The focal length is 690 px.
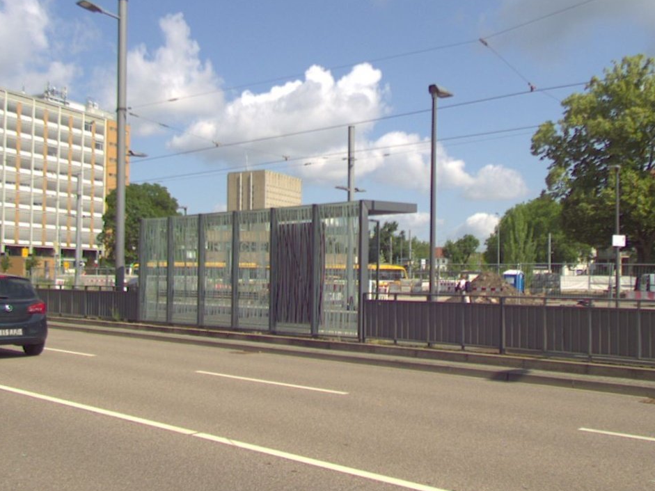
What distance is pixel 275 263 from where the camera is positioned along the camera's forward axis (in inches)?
581

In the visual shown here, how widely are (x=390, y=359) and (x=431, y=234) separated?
2.33 metres

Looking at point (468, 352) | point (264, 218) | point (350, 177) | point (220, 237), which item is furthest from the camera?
point (350, 177)

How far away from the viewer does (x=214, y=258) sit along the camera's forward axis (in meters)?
15.9

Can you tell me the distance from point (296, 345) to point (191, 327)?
409 cm

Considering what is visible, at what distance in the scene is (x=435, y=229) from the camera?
40.8ft

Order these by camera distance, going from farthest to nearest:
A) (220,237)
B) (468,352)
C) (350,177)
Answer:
(350,177), (220,237), (468,352)

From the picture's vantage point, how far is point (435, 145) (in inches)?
496

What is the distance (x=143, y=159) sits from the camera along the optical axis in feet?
64.6

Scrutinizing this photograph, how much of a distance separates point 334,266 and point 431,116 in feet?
11.0

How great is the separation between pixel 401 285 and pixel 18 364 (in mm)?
65069

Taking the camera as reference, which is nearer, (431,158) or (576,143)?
(431,158)

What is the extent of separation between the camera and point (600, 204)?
60.3 m

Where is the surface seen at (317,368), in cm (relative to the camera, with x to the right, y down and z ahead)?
(-19, 211, 1209)

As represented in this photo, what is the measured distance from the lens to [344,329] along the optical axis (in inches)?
528

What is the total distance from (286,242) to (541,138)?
5631 centimetres

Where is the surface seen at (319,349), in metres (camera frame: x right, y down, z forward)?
(-0.17, 2.01, 13.71)

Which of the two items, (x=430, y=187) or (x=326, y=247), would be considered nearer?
(x=430, y=187)

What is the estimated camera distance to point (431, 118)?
496 inches

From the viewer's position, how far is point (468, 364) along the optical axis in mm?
11601

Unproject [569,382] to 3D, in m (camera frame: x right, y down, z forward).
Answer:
(3.49, 1.93, 10.08)

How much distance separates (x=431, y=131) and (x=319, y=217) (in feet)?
9.48

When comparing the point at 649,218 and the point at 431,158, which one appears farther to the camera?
the point at 649,218
